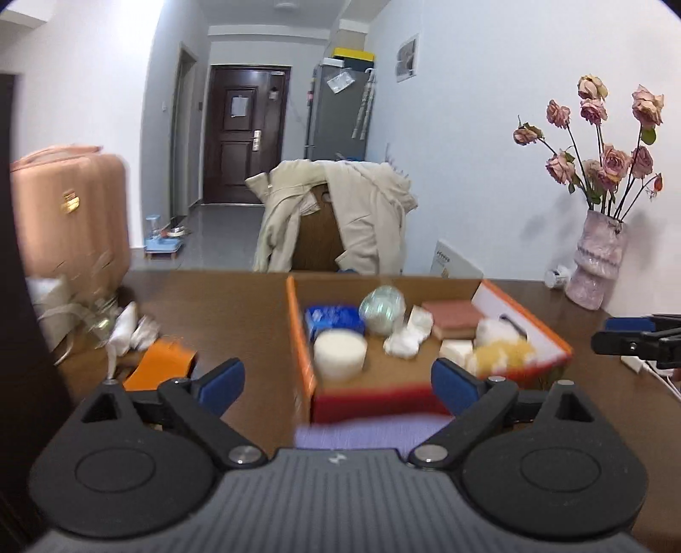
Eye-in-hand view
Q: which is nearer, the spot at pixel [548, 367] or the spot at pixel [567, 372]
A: Should be the spot at pixel [548, 367].
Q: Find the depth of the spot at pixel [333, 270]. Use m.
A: I'd estimate 1.149 metres.
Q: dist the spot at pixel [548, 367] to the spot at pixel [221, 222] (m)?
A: 3.699 metres or so.
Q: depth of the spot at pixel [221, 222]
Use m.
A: It's about 3.514 metres away.
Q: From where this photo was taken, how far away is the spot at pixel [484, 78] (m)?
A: About 1.084 metres from the camera.
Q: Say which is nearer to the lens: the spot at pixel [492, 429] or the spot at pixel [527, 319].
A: The nearer one is the spot at pixel [492, 429].
